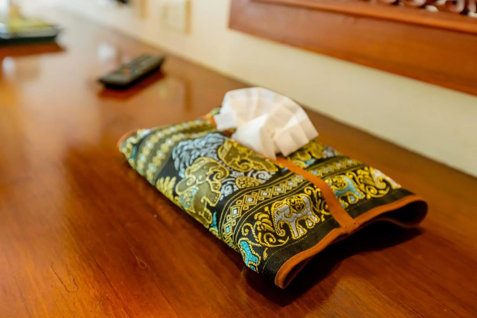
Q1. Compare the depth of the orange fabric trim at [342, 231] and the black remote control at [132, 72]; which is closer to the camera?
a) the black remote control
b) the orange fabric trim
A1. b

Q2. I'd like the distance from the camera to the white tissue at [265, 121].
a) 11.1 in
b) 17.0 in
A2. b

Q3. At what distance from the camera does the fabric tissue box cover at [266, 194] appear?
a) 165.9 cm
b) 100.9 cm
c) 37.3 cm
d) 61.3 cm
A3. c

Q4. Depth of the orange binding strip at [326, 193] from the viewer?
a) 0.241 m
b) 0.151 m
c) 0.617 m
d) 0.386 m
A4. d

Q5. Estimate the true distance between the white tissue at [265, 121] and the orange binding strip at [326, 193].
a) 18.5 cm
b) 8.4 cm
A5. b

